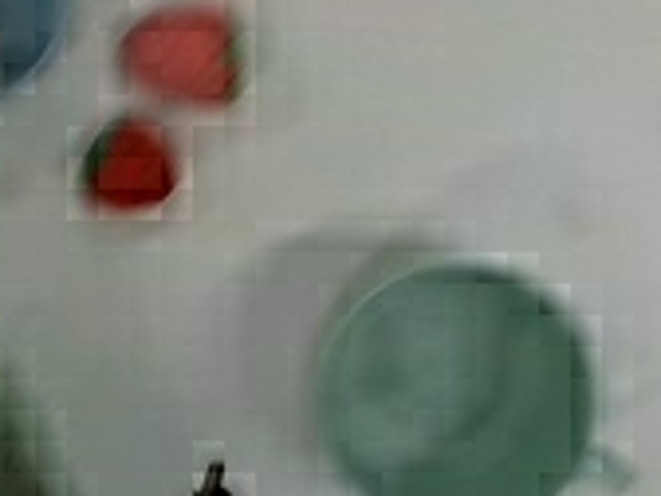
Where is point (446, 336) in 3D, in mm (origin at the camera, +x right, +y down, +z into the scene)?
(53, 41, 554)

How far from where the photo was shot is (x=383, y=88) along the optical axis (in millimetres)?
567

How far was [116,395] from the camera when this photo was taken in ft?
1.822

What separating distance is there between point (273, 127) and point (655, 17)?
182mm

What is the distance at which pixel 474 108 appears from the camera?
566 millimetres

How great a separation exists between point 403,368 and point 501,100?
132 mm

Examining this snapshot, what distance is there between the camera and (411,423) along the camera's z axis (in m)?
0.551

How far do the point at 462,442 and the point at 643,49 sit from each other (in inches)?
7.83

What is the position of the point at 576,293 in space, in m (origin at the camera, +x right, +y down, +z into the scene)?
(0.112, 0.021, 0.557)

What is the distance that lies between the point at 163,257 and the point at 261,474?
11.0 centimetres

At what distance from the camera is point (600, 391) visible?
554mm

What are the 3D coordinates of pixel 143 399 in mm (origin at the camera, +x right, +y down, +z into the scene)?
(-86, 70, 555)

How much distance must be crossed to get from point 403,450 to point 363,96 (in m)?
0.164

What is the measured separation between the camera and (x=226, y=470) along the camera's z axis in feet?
1.810

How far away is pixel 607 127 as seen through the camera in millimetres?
565

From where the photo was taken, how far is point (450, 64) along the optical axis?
568 millimetres

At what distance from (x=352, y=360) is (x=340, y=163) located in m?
0.091

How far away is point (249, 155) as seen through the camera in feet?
1.853
